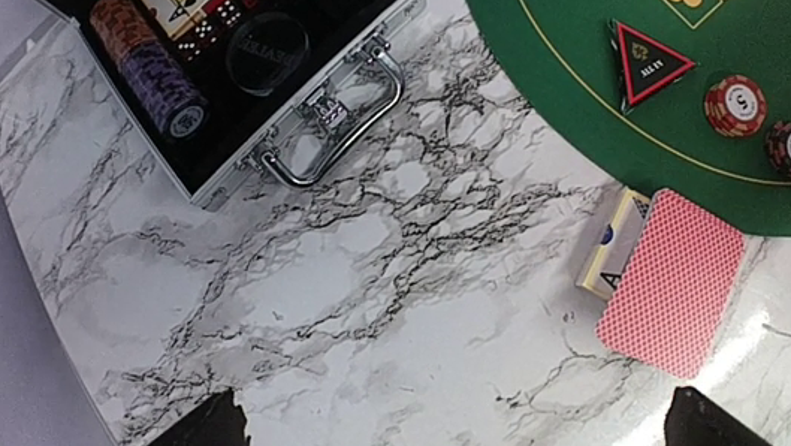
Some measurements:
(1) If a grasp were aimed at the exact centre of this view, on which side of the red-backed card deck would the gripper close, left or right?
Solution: Left
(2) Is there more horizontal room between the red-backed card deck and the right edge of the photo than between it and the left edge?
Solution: No
